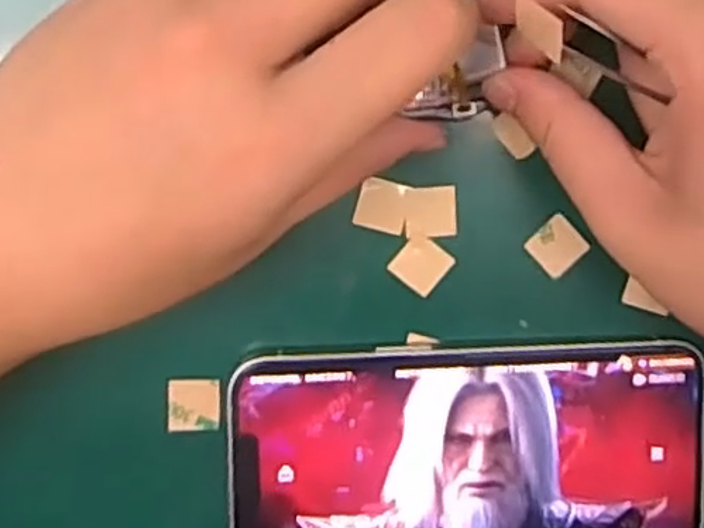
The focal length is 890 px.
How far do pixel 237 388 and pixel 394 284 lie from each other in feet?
0.18

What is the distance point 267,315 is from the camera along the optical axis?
272 mm

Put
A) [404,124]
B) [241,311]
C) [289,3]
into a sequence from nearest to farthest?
[289,3], [404,124], [241,311]

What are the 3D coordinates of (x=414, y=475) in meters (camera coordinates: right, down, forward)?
(0.019, 0.063, 0.277)

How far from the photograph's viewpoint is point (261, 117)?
7.26 inches

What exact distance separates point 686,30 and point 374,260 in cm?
12.0

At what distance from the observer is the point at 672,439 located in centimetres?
27.8

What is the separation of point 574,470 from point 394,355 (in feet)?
0.22

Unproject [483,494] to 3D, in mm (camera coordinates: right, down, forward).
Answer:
(41, 70, 279)

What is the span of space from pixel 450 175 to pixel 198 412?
105mm

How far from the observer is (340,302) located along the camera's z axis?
27.4cm

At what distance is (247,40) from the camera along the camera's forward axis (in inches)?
7.23

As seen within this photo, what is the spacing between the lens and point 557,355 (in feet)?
0.89

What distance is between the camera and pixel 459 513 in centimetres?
28.0

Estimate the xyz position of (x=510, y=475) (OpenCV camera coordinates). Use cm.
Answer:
(4.9, 6.4, 27.8)

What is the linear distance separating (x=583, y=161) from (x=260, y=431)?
123 millimetres

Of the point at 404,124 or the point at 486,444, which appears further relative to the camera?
the point at 486,444

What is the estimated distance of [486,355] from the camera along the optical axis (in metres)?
0.27

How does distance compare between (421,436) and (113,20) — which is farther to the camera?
(421,436)

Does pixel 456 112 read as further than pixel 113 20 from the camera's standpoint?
Yes

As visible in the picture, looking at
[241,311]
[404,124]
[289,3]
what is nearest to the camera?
[289,3]

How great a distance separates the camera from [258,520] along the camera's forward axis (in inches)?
10.90

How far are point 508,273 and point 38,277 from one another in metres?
0.14
